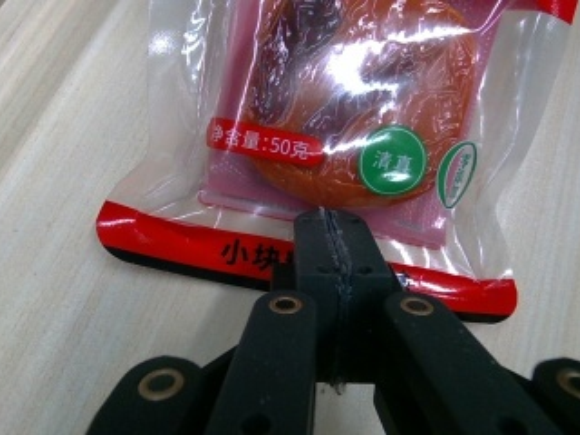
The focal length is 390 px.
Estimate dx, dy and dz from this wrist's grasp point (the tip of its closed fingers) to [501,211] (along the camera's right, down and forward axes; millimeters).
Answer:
(57, -10, 11)

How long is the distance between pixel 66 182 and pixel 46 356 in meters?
0.047

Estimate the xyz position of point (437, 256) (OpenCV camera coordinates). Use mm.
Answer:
(37, 10, 99)

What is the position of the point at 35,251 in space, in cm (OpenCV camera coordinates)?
(-6.9, 0.9, 10.7)

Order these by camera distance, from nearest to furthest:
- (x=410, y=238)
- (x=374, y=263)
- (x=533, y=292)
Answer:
(x=374, y=263) < (x=410, y=238) < (x=533, y=292)

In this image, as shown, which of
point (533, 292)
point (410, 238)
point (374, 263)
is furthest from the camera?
point (533, 292)

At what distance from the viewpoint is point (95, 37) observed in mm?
125

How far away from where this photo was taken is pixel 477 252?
115mm

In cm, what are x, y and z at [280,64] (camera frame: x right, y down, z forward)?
(-0.2, -3.5, 9.0)

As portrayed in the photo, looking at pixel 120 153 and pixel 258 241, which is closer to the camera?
pixel 258 241

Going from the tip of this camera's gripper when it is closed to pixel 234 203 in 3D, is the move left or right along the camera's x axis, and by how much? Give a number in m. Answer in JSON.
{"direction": "left", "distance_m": 0.023}

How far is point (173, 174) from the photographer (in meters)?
0.115

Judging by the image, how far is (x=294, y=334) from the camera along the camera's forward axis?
61 millimetres

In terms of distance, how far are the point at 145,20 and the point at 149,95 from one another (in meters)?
0.028

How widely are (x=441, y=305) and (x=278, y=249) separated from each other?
0.039m

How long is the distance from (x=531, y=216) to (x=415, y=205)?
2.19 inches

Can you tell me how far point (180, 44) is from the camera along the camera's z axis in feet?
0.364

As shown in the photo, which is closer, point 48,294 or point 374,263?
point 374,263

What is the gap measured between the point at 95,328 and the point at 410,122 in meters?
0.095

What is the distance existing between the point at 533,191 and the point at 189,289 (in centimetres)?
11.2

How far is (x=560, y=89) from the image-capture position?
13.9 cm

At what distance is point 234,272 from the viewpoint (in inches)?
3.97

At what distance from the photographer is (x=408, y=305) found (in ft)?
0.226

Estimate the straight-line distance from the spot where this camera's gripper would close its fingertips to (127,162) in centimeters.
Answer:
6.3

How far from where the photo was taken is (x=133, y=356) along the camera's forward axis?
0.337 feet

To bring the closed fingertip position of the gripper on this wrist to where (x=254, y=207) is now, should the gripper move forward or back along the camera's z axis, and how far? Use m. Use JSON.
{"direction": "back", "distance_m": 0.018}
